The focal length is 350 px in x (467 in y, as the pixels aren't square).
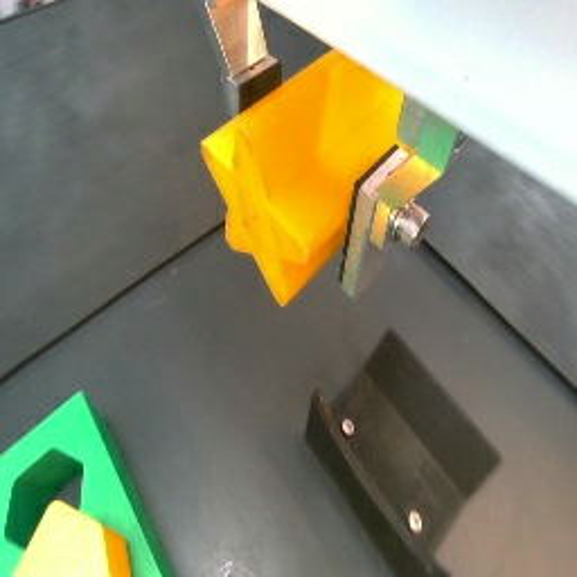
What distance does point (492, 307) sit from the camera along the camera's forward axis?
377 mm

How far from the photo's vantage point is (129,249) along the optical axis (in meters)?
0.374

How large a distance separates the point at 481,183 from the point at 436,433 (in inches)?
8.48

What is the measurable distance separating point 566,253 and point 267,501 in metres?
0.337

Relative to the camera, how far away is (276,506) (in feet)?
0.965

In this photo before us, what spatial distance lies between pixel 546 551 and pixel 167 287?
0.389m

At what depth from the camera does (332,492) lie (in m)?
0.300

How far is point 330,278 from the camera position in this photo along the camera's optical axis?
1.306 ft

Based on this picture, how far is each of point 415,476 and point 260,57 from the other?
0.907ft

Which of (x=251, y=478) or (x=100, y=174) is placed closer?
(x=251, y=478)

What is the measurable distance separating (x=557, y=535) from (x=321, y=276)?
0.269 meters

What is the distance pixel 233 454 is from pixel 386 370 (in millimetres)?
151

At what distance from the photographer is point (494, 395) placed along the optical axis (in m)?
0.341

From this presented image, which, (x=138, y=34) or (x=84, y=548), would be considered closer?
(x=84, y=548)

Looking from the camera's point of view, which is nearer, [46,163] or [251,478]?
[251,478]

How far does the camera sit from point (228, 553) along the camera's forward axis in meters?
0.278

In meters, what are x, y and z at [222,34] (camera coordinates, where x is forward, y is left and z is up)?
(0.128, 0.022, 0.070)

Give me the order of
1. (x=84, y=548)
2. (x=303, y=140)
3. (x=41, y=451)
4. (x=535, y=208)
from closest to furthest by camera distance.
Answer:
(x=303, y=140) < (x=84, y=548) < (x=41, y=451) < (x=535, y=208)

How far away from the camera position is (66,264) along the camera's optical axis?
13.68 inches

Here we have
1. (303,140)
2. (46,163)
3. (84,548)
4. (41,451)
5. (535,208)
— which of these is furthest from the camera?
(535,208)

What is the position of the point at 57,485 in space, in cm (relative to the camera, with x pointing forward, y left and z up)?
(28.7, 18.4, -12.0)

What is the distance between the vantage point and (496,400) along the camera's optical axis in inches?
13.34

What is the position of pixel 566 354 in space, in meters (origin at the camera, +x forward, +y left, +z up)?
(0.341, -0.279, -0.047)
